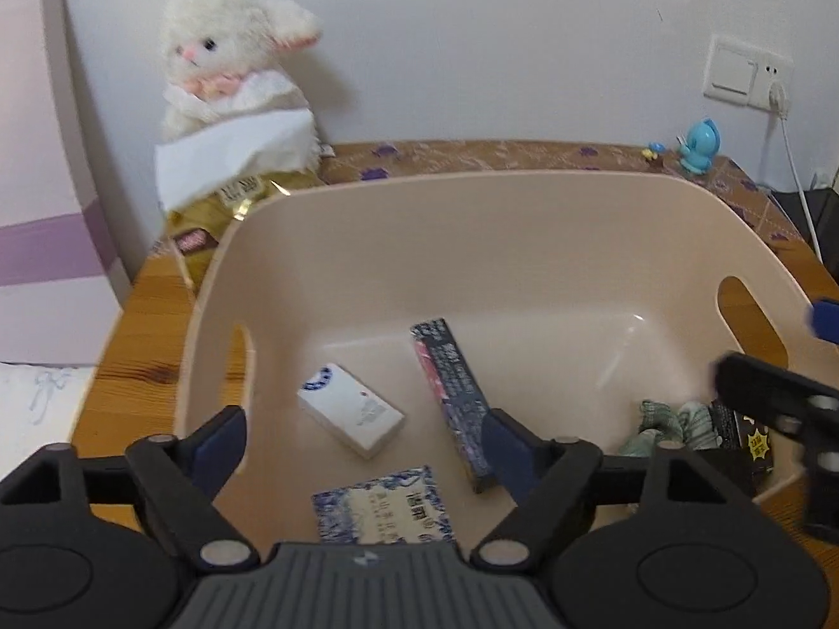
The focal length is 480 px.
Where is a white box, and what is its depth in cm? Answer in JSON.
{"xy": [351, 411], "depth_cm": 27.2}
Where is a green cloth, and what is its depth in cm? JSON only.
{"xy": [671, 427], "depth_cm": 22.3}
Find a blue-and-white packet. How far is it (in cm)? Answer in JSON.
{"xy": [385, 507], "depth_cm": 21.8}
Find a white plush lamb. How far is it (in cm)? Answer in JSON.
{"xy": [232, 71], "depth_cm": 37.8}
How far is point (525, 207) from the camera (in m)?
0.27
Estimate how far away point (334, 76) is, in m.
0.49
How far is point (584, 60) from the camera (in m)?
0.46
